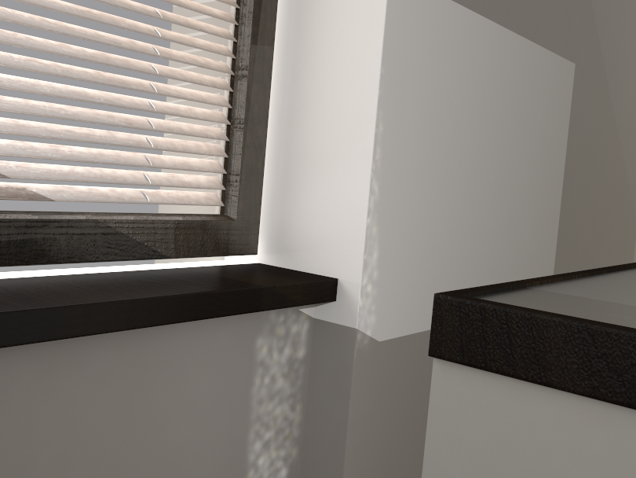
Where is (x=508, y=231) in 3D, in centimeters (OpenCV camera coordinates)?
(53, -2, 196)

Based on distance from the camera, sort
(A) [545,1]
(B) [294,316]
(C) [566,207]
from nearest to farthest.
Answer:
1. (B) [294,316]
2. (A) [545,1]
3. (C) [566,207]

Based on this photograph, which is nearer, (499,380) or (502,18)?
(499,380)

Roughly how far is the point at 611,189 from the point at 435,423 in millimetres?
2348

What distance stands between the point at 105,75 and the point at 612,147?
6.67ft

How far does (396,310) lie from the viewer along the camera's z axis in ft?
5.04

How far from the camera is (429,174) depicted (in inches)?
62.3

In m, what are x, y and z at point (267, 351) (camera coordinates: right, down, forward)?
(-0.10, 0.22, 1.39)

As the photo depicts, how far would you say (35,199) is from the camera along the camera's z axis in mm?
1153

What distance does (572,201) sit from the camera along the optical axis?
235cm

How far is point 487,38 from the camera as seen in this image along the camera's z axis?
68.0 inches

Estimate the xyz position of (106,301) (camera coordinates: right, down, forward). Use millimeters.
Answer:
(-308, 91, 1008)

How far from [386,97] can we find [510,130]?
62 cm

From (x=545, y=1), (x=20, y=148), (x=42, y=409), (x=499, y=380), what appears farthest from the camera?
(x=545, y=1)

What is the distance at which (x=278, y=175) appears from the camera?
5.09ft

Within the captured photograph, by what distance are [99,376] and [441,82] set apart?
975mm

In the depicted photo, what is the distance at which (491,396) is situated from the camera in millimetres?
558

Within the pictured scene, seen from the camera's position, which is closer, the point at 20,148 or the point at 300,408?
the point at 20,148

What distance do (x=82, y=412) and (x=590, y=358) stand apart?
81 cm

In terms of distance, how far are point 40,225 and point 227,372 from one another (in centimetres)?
43

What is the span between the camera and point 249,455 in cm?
138

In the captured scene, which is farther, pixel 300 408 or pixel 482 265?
pixel 482 265

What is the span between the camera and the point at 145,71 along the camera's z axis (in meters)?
1.29
